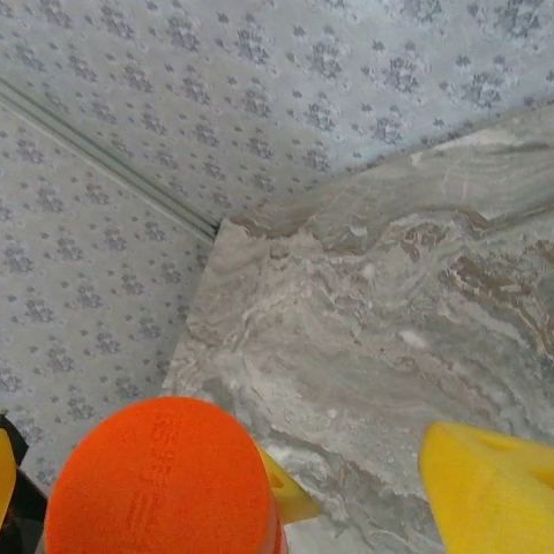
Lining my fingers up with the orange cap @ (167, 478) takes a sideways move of 0.01 metres left.
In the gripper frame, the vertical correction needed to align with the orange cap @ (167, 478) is 0.01 metres down.
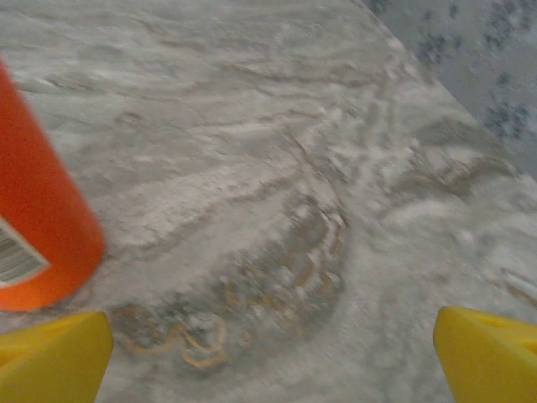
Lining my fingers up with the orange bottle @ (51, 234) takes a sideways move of 0.07 metres left.
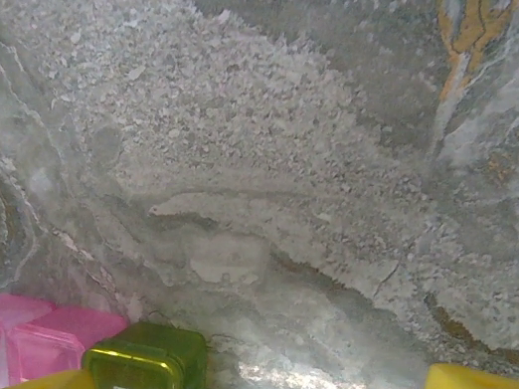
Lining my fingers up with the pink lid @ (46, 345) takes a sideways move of 0.06 metres left.
